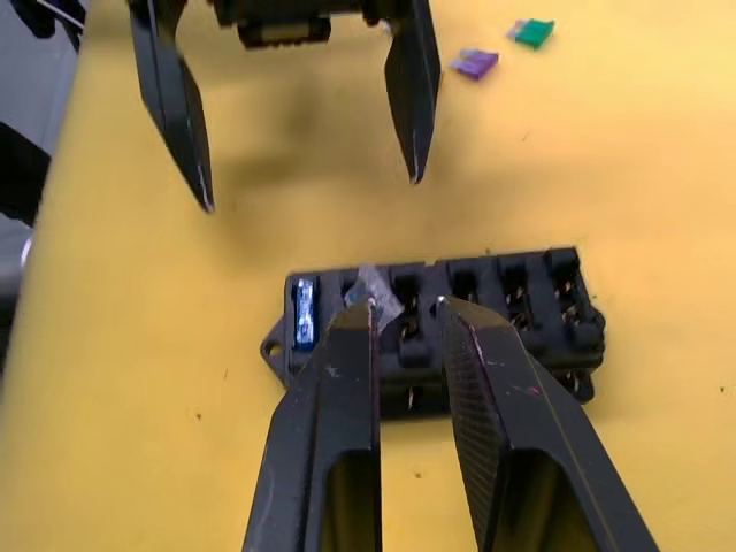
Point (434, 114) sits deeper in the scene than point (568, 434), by 0.10 metres.
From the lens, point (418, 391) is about 0.14 metres away.
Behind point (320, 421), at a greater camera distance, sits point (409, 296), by 0.08 metres.
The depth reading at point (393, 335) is 0.13 metres.
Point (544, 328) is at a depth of 0.13 metres.
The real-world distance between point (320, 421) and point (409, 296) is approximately 0.08 metres.
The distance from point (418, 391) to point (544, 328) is 0.04 metres.
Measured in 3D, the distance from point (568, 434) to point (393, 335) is 0.08 metres.
